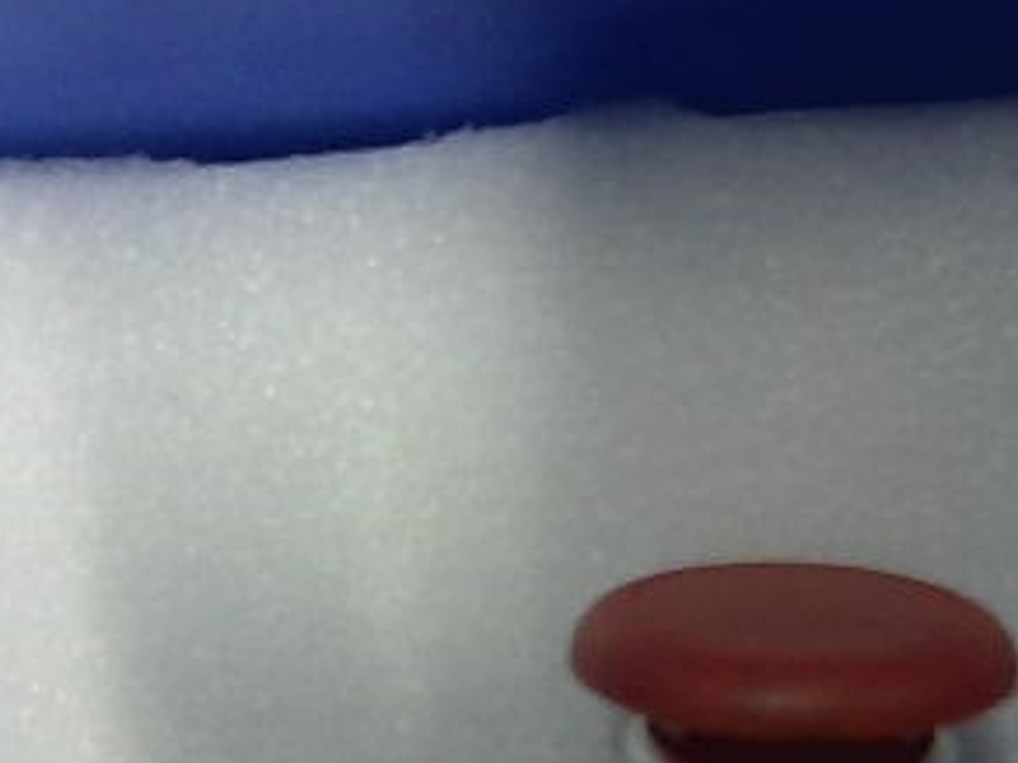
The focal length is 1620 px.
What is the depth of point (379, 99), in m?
0.155
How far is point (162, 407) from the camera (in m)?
0.160
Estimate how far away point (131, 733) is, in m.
0.163
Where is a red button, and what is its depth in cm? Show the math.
Pixel: (760, 652)
Edge pixels: (571, 654), (1012, 654)
Apparent span = 1012 - 571 = 441 px
Actual span ≈ 3.8 cm
Distance = focal length * actual span / apparent span = 1620 * 3.8 / 441 = 14.0 cm
